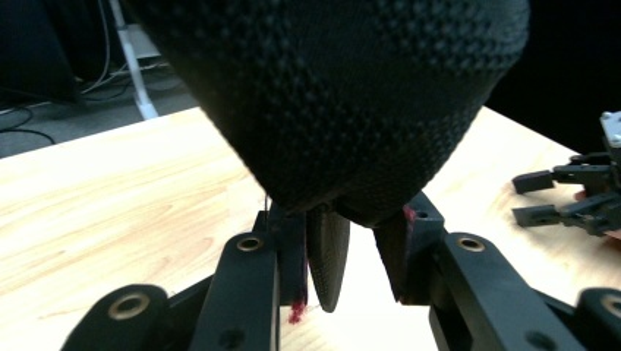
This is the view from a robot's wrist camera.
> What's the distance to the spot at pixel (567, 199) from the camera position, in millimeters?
Maybe 491 millimeters.
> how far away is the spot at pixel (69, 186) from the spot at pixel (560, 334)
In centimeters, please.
46.3 centimeters or so.
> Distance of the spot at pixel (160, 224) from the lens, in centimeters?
It's about 40.6 centimeters away.
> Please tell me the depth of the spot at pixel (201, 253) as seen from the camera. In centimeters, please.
It's about 40.1 centimeters away.
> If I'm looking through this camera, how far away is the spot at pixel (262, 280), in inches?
Its depth is about 2.5 inches.
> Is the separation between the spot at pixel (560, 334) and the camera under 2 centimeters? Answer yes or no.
No
